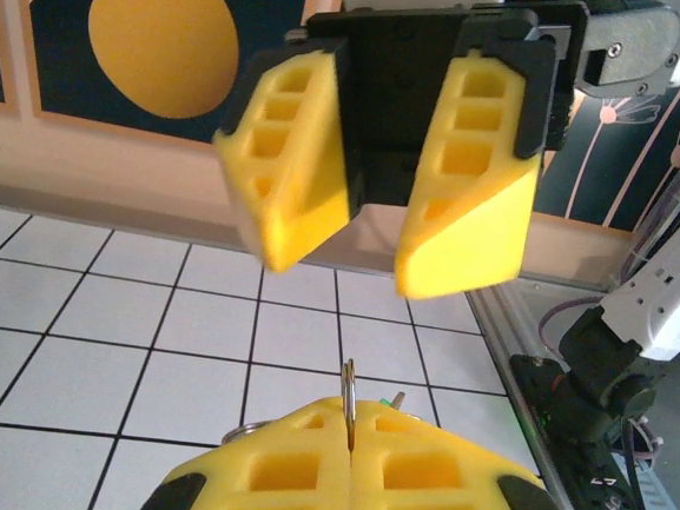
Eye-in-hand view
Input: Estimate how far from the lens the spot at pixel column 582, row 210 is. Reply in plain English.
Output: Roughly 29.1 in.
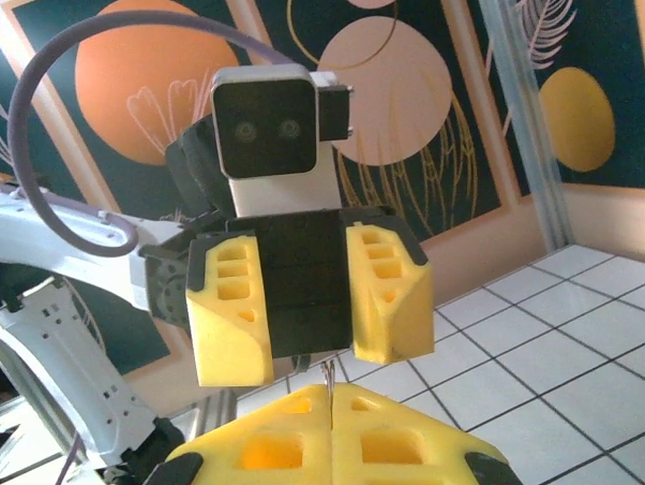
Input: Estimate how far from the lens the spot at pixel column 388, row 103 is. Reply in plain English.
Output: Roughly 30.3 in.
